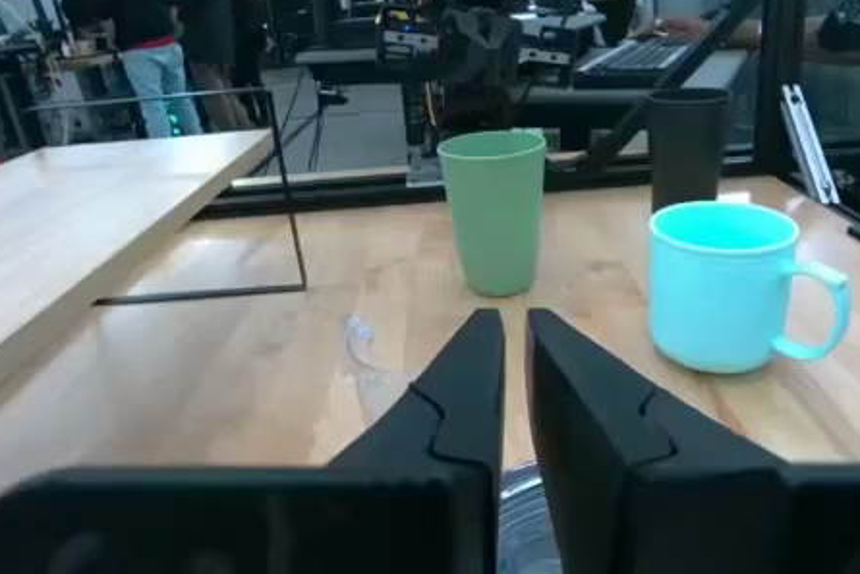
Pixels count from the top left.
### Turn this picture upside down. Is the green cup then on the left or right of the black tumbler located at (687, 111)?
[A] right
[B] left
[A]

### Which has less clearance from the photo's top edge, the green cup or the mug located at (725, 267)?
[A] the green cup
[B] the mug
[A]

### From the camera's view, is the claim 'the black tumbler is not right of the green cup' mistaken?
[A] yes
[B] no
[A]

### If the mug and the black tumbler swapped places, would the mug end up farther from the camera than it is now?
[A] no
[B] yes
[B]

